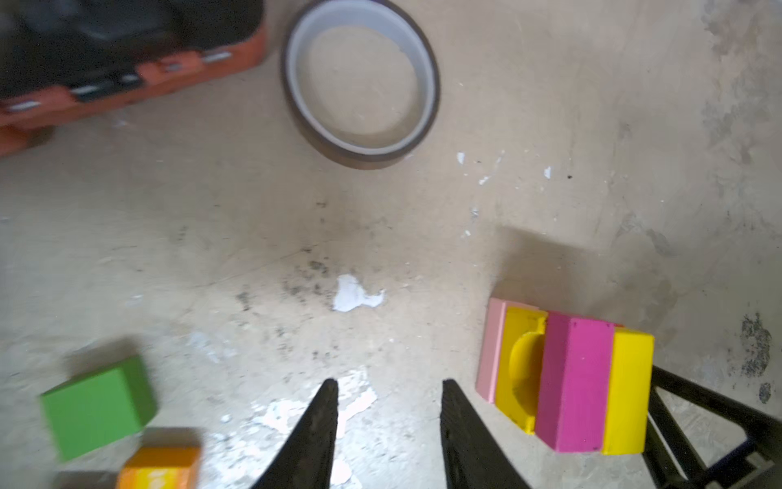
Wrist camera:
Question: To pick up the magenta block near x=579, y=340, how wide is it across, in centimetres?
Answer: Around 3.4cm across.

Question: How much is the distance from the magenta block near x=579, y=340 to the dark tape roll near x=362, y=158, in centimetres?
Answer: Somewhere around 14.1cm.

